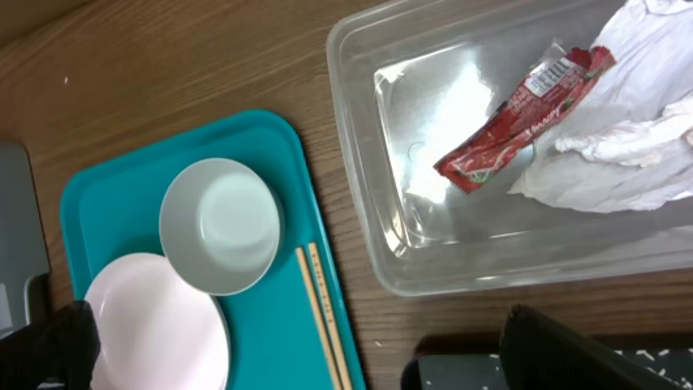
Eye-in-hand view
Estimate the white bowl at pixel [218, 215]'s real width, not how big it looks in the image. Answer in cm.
roughly 11.9cm
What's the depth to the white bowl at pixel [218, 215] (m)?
It's 0.418m away.
